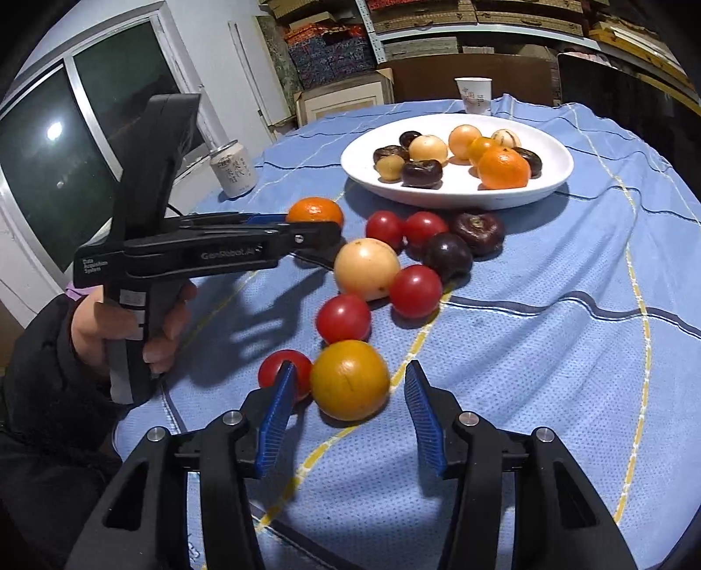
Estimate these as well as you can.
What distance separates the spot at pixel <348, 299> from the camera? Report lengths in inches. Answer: The spot at pixel <348, 299> lies at roughly 5.8 in from the camera.
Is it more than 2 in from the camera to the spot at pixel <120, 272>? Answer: Yep.
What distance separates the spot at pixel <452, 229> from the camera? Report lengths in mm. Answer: From the lens, the spot at pixel <452, 229> is about 175 mm away.
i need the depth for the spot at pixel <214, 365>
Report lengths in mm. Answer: In this image, the depth of the spot at pixel <214, 365> is roughly 171 mm.
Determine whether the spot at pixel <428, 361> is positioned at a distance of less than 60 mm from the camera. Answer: Nope.
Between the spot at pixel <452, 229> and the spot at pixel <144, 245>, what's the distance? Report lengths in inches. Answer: The spot at pixel <144, 245> lies at a distance from the spot at pixel <452, 229> of about 7.3 in.
